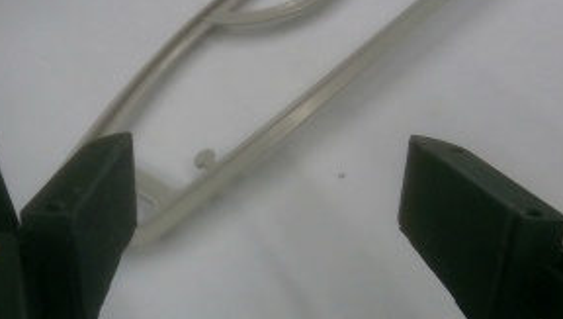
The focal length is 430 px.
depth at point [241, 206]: 19.7 centimetres.
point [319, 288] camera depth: 18.1 centimetres.
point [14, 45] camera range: 24.4 centimetres.
